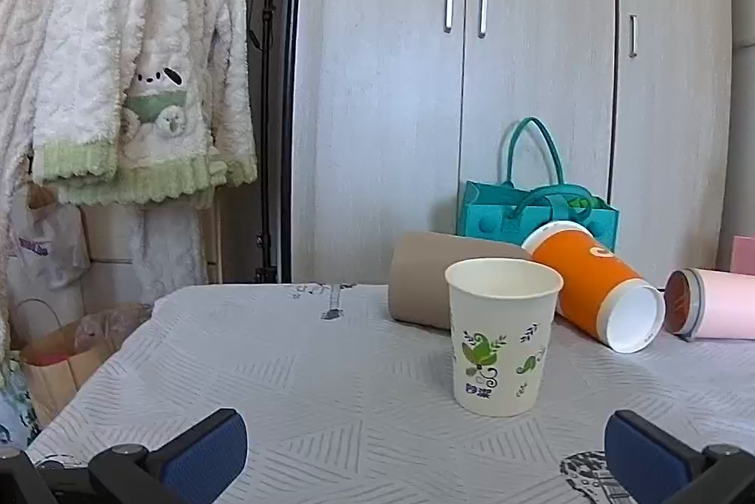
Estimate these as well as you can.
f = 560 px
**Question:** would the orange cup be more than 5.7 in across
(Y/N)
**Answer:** N.

